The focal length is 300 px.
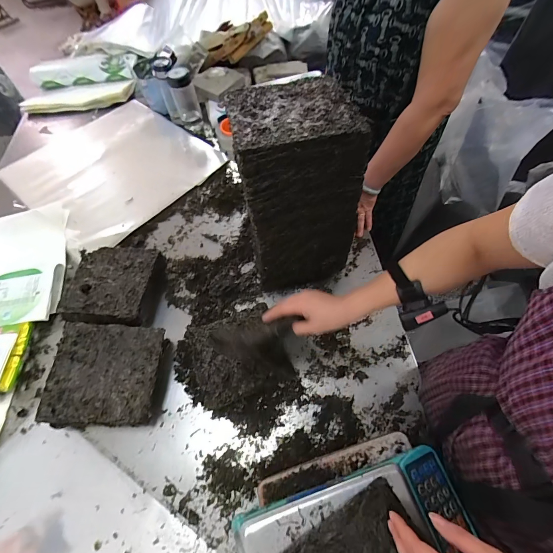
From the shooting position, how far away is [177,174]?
3.112ft

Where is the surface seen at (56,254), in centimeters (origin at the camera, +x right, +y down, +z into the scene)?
(-59.9, -5.9, 81.4)

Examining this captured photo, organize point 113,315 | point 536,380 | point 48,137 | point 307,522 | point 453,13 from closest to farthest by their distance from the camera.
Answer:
point 536,380 → point 307,522 → point 453,13 → point 113,315 → point 48,137

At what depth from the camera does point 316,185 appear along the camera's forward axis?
506 mm

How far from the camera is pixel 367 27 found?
0.62 metres

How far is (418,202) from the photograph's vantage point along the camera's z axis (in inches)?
43.21

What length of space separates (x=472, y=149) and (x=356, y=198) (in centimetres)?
64.8

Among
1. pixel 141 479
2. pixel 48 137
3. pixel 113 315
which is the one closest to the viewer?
pixel 141 479

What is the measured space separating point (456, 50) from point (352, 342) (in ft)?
1.96

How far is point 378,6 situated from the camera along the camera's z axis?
0.59 metres

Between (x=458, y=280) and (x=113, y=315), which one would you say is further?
(x=113, y=315)

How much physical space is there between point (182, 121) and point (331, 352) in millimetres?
973

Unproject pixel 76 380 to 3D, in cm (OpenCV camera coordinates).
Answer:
(-39.3, 20.4, 58.9)

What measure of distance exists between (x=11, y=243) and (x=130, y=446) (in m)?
0.64

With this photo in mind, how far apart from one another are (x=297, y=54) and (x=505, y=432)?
1429 mm

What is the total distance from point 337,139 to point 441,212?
0.75m

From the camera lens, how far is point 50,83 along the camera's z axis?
4.172 feet

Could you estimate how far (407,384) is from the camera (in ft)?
2.06

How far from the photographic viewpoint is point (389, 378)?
63.6 centimetres

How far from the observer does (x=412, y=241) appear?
43.80 inches

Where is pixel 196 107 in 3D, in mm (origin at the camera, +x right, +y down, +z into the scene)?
(-291, -614, 1085)

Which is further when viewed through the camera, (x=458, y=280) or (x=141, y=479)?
(x=141, y=479)

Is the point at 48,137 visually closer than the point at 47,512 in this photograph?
No
